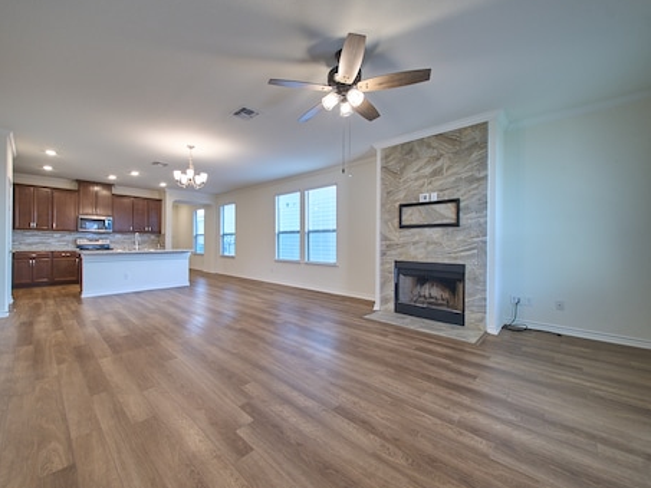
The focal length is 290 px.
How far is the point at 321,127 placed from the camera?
3.88 metres

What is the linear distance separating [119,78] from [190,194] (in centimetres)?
611

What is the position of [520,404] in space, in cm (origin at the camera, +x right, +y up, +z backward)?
(130, -111, -224)

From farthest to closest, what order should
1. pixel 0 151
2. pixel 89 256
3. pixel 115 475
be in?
pixel 89 256
pixel 0 151
pixel 115 475

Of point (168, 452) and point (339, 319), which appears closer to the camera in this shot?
point (168, 452)

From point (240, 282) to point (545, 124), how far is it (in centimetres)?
640

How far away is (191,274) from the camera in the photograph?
837cm

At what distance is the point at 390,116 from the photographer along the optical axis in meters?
3.73

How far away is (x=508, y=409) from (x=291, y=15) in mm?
3021

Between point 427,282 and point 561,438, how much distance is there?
8.49 ft

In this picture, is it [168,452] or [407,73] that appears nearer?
[168,452]

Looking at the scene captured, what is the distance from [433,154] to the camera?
4234mm

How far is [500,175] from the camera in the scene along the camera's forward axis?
154 inches

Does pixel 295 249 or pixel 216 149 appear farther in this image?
pixel 295 249

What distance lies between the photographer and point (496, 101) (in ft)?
11.4

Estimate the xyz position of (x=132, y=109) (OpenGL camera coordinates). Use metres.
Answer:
(-2.28, 1.57, -3.03)

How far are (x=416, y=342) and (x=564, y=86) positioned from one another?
9.75ft

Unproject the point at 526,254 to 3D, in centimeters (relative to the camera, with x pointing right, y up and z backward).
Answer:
(245, -13, -409)

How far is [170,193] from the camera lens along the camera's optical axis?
766cm

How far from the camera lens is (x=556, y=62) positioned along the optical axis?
2795mm

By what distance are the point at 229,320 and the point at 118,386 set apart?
1857 millimetres

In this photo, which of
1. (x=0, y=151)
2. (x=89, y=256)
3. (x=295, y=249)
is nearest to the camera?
(x=0, y=151)

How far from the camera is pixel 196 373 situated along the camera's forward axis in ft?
7.38
